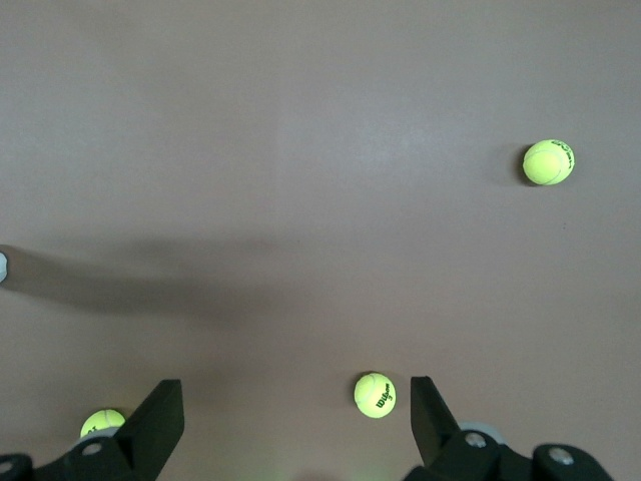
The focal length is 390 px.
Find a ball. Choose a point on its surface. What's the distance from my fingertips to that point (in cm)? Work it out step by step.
Where the fingertips would meet: at (297, 383), depth ≈ 16.4 cm
Ball: at (548, 160), depth ≈ 55.9 cm
Forward = object depth − fingertip depth = 55.9 − 16.4 = 39.5 cm
Right of the fingertips ≈ 33.9 cm
Down from the fingertips ≈ -17.8 cm
Straight-line distance = √(forward² + right² + down²) = √(39.5² + 33.9² + (-17.8)²) = 55.0 cm
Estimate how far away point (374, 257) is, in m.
0.636
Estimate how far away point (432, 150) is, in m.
0.607
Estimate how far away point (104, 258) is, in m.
0.640
